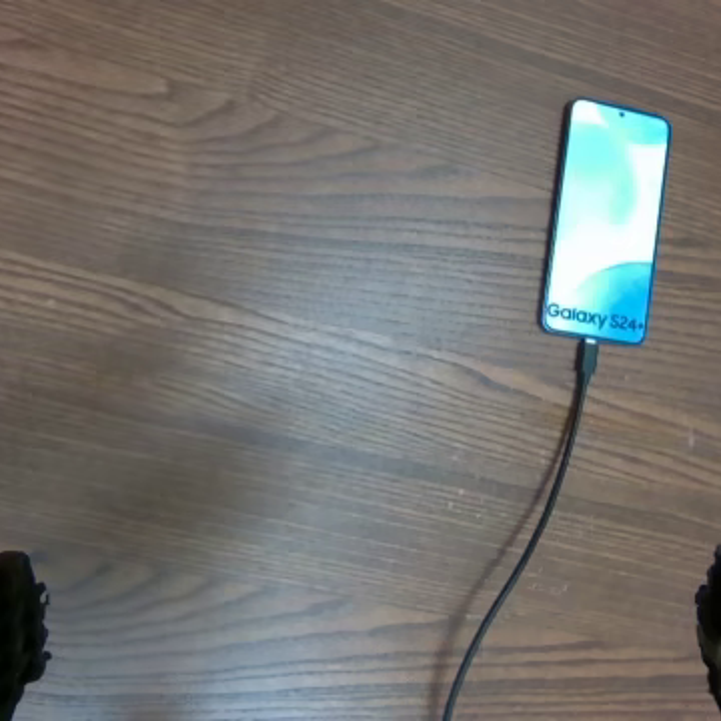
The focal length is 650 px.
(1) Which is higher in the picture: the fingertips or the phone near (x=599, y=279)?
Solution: the phone near (x=599, y=279)
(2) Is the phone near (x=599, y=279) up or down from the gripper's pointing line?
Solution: down
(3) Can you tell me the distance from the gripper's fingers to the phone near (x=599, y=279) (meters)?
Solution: 0.381 m
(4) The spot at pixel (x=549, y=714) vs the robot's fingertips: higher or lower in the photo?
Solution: lower
